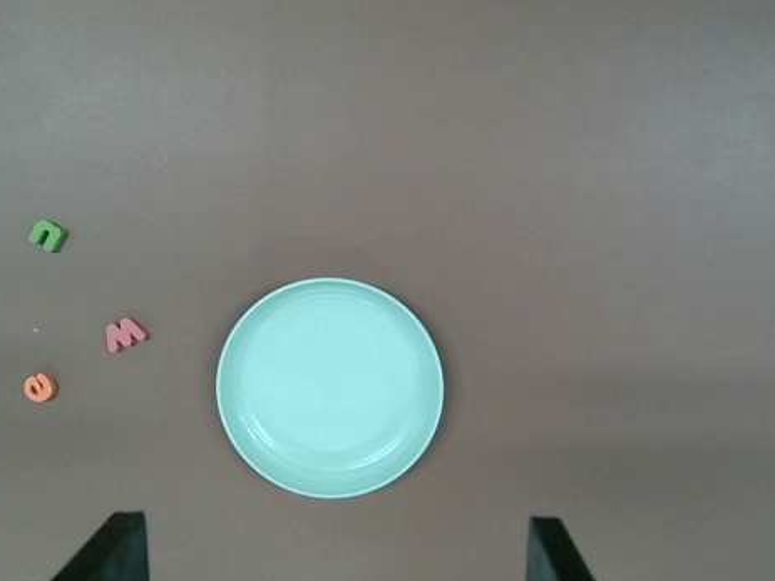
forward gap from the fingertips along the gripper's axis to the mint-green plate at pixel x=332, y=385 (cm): 41.5
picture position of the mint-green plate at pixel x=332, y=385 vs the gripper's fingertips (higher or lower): higher
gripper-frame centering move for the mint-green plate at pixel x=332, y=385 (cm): 3.3 to the left and 7.0 down
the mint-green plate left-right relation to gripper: left
